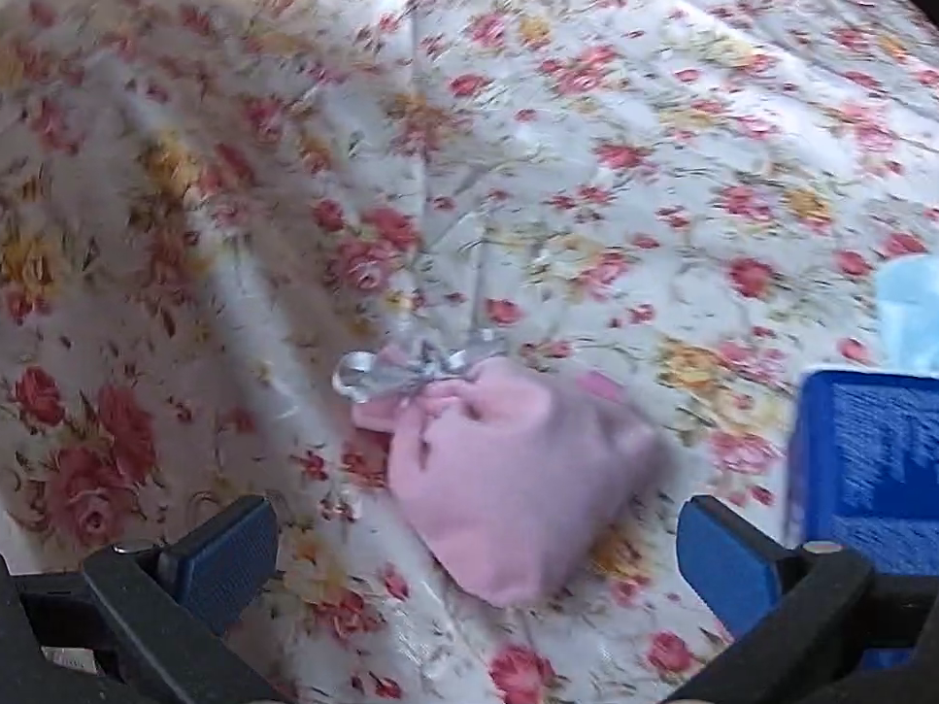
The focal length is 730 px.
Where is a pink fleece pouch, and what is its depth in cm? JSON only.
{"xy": [508, 465], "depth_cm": 22.7}
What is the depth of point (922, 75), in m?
0.371
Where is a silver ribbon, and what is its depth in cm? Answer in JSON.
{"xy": [362, 377], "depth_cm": 25.3}
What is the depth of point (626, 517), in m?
0.256
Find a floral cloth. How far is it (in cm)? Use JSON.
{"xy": [631, 127], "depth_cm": 37.9}
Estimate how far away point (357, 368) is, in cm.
25.4
